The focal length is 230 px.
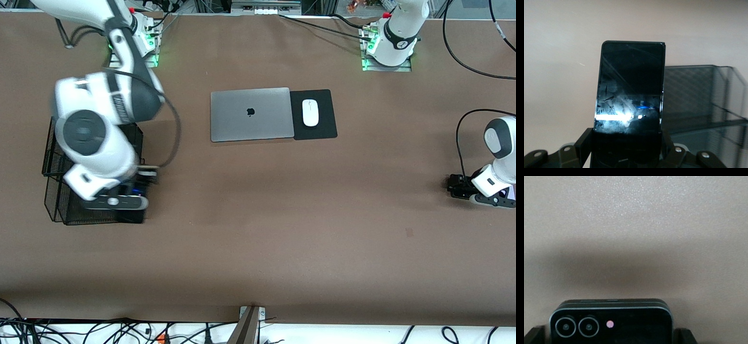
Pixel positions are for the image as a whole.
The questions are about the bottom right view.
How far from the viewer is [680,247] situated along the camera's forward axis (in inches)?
5.55

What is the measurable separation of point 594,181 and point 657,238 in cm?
5.1

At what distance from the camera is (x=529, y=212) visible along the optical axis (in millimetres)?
134

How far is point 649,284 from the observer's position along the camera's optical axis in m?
0.144

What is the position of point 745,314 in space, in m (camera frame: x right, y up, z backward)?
(0.069, -0.035, -0.148)

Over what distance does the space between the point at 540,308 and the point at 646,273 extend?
7.1 centimetres

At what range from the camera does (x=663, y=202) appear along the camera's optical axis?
137 mm

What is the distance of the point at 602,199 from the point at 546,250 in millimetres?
47

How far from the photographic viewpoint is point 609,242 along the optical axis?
139 mm

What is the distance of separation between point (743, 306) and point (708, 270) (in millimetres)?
32

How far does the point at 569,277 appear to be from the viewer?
0.464ft

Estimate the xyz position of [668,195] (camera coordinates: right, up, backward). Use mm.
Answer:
(19, 39, -136)

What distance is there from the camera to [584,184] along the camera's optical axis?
13.3 centimetres

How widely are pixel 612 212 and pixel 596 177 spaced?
0.078 ft

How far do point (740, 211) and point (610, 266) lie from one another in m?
0.086

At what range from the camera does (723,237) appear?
14.1 centimetres

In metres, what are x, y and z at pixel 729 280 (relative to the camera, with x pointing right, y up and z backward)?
(0.058, -0.012, -0.145)

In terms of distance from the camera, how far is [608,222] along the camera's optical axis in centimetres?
13.7
